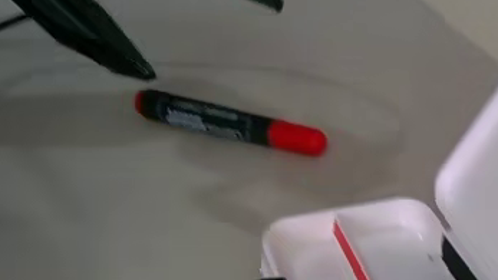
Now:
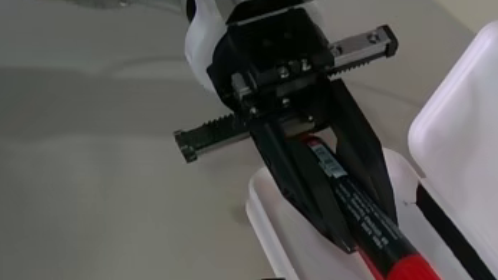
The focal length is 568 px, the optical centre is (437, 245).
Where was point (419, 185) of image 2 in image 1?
[444, 239]
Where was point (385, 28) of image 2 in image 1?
moved
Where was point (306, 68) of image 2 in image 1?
moved
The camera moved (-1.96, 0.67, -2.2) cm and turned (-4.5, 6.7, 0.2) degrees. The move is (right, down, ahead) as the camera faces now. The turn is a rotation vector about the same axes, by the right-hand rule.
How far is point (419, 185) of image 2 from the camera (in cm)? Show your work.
Same point in image 1: (444, 239)
Lens distortion: small
Without the rotation = (444, 239) rotated by (4.5, -6.7, -0.2) degrees = (377, 194)
Disparity in x = 377 - 419 = -42 px
Pixels from centre = 377 - 437 = -60 px
Depth = (focal length * move right - pixels from centre * move ahead) / disparity = (568 * (-1.96) - (-60) * (-2.2)) / (-42) = (-1113.28 - 132) / (-42) = -1245.28 / (-42) = 29.6 cm
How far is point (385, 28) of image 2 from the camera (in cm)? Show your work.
Same point in image 1: it moved, so can't triangulate
Depth by eye ≈ 27.0 cm
